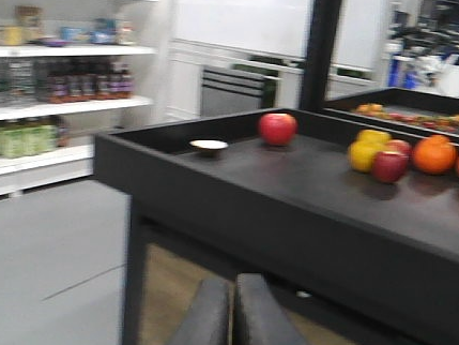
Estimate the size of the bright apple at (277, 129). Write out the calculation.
Actual size ≈ 10.1 cm
Edges: (258, 129), (296, 129)
Size in pixels = 296 − 258 = 38 px
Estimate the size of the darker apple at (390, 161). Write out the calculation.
Actual size ≈ 7.4 cm
Edges: (385, 182), (393, 150)
Size in pixels = √((393 − 385)² + (182 − 150)²) = 33 px
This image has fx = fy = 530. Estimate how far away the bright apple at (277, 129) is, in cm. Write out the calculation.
Distance = focal length × actual size / size in pixels = 530 × 10.1 / 38 = 140.9 cm
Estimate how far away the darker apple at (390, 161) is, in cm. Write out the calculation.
Distance = focal length × actual size / size in pixels = 530 × 7.4 / 33 = 118.8 cm
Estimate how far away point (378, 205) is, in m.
1.042
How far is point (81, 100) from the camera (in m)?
2.915
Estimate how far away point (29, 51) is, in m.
2.546
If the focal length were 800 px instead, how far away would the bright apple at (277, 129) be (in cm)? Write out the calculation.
Distance = focal length × actual size / size in pixels = 800 × 10.1 / 38 = 212.6 cm
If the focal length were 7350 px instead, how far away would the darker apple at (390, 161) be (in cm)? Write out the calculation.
Distance = focal length × actual size / size in pixels = 7350 × 7.4 / 33 = 1648.2 cm
